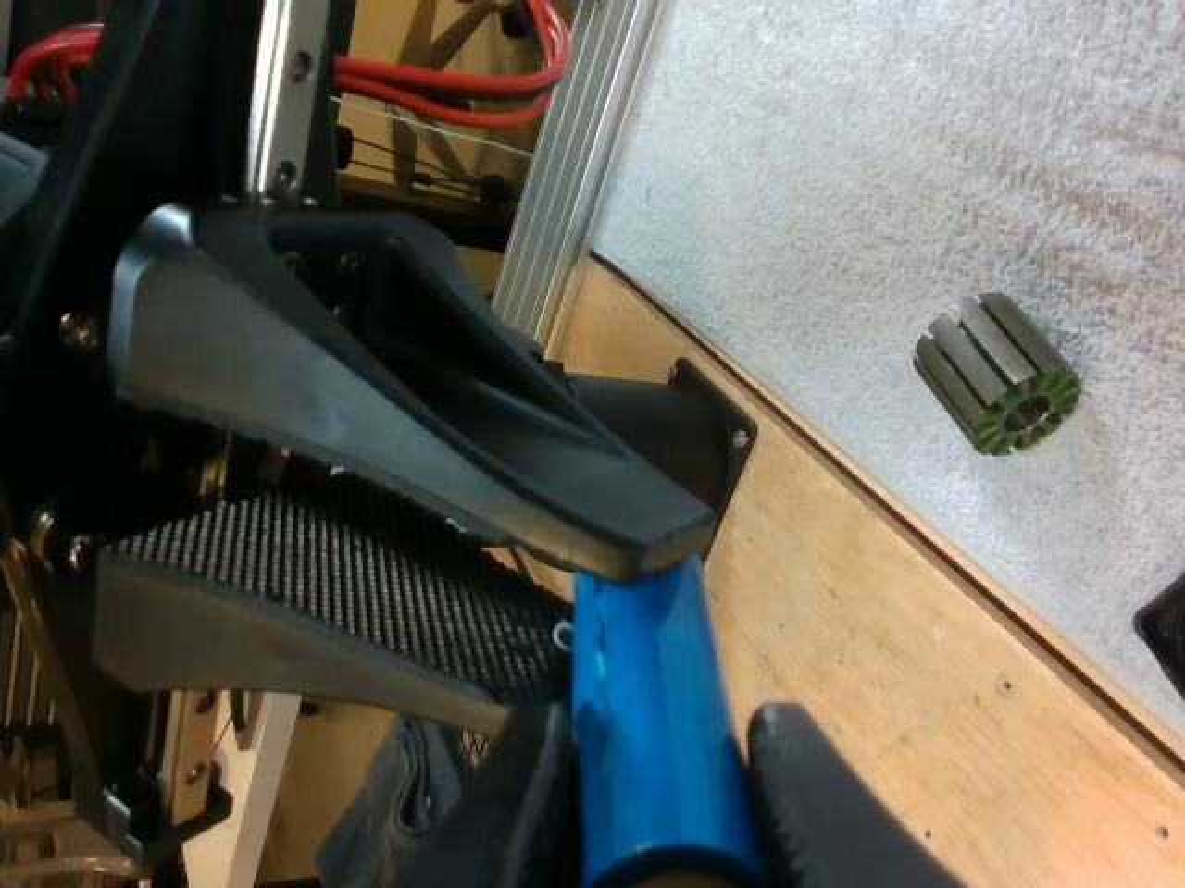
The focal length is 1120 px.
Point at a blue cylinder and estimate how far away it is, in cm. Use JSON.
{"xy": [663, 805], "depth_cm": 9.0}
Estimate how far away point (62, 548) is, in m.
0.165
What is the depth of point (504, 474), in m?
0.138
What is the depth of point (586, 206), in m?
0.676
